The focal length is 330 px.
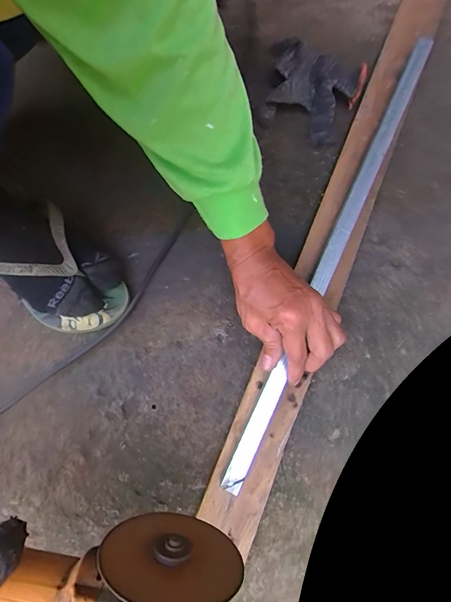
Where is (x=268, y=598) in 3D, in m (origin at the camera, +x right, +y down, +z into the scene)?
(0.044, 0.302, 0.336)

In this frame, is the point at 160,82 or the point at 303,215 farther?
the point at 303,215

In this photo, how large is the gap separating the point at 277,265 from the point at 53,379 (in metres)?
0.290

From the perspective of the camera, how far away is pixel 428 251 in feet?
1.335

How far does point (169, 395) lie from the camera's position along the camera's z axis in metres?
0.381

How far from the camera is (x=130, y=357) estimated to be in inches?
15.49

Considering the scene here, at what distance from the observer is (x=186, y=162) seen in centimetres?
27.5

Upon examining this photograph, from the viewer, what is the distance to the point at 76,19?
21.4cm

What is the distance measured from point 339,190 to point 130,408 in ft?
1.204

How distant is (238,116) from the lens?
0.261 meters

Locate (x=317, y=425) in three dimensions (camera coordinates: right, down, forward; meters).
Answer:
(0.103, 0.140, 0.370)

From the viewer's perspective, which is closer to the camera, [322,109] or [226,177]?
[226,177]

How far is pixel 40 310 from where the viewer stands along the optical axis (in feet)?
1.265

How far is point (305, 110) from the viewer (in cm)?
44.4

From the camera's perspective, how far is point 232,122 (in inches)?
10.27

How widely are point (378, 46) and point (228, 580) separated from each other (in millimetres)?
646

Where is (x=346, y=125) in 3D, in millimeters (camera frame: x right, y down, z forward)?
(164, -238, 448)

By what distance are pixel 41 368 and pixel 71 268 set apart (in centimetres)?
12.5

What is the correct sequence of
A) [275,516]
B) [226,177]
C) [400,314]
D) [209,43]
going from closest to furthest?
[209,43]
[226,177]
[275,516]
[400,314]

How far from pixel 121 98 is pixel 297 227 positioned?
0.245m

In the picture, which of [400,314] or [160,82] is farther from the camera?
[400,314]

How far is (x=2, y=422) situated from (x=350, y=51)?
2.203 feet

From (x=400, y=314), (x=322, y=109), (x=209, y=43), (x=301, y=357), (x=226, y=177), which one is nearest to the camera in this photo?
(x=209, y=43)
